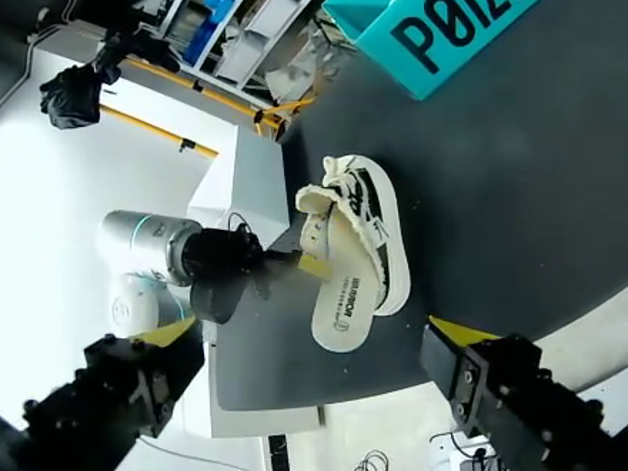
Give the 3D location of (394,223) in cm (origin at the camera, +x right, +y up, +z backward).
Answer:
(10.4, 1.5, -37.9)

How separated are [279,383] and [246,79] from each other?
2476 millimetres

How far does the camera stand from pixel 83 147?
149.1 centimetres

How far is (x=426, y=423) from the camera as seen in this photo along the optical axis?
94.4cm

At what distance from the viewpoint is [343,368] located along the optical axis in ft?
1.35

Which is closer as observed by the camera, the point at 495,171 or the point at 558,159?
the point at 558,159

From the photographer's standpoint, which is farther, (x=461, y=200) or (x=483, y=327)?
(x=461, y=200)

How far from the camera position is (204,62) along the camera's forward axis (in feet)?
7.35

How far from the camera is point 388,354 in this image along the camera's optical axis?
361mm

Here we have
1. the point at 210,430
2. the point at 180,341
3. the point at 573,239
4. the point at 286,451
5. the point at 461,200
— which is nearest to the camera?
the point at 180,341

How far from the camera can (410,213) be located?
39.9cm

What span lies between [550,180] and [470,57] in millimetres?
239

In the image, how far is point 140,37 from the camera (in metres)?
1.54

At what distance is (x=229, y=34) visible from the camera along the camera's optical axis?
76.26 inches

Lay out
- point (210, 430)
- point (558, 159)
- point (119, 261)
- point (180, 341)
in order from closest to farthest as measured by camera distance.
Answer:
point (180, 341) → point (558, 159) → point (119, 261) → point (210, 430)

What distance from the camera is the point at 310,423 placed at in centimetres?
133.6

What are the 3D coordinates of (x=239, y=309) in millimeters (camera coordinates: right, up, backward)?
(-191, -189, -737)

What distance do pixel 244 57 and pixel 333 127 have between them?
78.17 inches

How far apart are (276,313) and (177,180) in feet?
5.34

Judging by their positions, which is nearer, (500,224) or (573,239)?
(573,239)

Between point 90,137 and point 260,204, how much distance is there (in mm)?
1776

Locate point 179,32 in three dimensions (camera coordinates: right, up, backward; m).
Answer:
(-1.300, 1.919, -2.172)

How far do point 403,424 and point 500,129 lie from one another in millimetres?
1162
